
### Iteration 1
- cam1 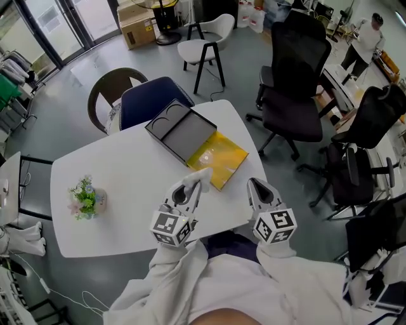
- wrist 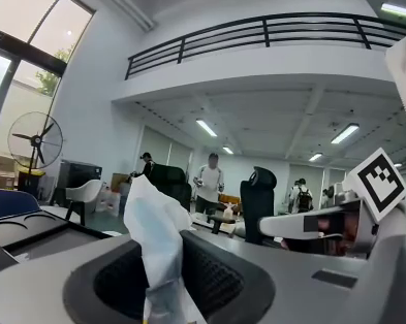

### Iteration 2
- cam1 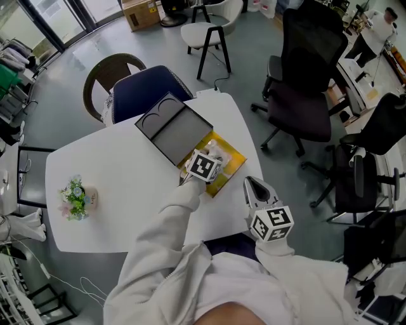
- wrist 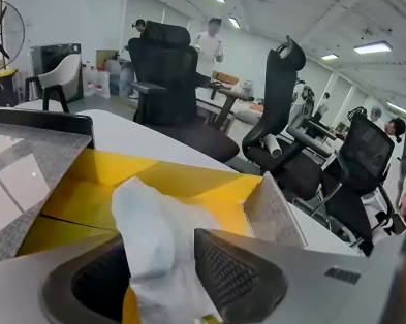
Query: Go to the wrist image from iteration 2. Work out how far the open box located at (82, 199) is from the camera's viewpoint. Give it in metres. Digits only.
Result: 0.12
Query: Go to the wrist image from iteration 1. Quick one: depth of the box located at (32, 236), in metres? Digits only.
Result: 0.18
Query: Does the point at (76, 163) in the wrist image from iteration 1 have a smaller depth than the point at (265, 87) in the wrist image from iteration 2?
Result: No
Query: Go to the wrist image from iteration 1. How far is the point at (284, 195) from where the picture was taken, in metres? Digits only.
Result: 5.71
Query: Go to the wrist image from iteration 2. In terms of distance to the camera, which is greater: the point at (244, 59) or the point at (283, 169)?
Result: point at (244, 59)
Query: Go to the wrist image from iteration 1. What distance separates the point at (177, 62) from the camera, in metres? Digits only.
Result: 2.64
